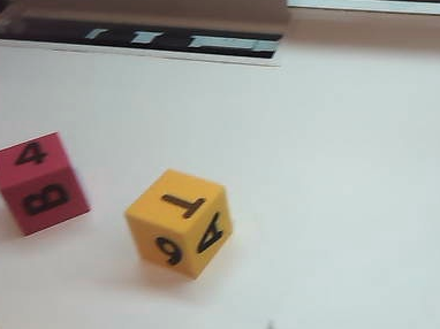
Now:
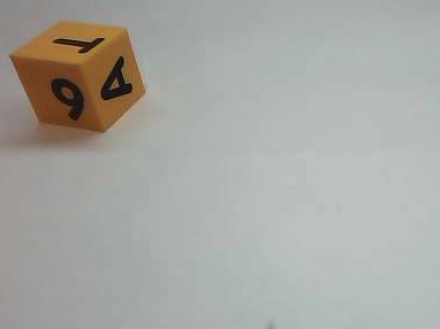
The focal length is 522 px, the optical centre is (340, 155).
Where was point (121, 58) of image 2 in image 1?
[217, 212]
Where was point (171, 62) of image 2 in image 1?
[256, 193]
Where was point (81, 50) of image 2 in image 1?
[185, 213]
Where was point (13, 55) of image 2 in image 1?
[126, 213]
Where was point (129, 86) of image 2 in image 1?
[220, 233]
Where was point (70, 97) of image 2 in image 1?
[171, 250]
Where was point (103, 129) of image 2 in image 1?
[195, 276]
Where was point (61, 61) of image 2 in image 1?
[168, 227]
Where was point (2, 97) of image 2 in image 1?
[110, 220]
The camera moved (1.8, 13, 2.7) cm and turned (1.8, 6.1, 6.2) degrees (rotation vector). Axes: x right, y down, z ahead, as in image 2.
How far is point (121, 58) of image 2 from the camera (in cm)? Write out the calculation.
In image 1: (217, 212)
Lens distortion: small
With the camera's turn undone = (217, 212) rotated by (-1.8, -6.1, -6.2) degrees = (164, 247)
Parallax in y = 247 − 58 = 189 px
Pixels from centre = 247 − 155 = 92 px
Depth = (focal length × move down − pixels from centre × move ahead) ÷ parallax = (522 × 13 − 92 × 2.7) ÷ 189 = (6786 − 248.4) ÷ 189 = 6537.6 ÷ 189 = 34.6 cm
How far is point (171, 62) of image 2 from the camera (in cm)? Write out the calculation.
In image 1: (256, 193)
Lens distortion: small
With the camera's turn undone = (256, 193) rotated by (-1.8, -6.1, -6.2) degrees = (203, 223)
Parallax in y = 223 − 62 = 161 px
Pixels from centre = 223 − 155 = 68 px
Depth = (focal length × move down − pixels from centre × move ahead) ÷ parallax = (522 × 13 − 68 × 2.7) ÷ 161 = (6786 − 183.6) ÷ 161 = 6602.4 ÷ 161 = 41.0 cm
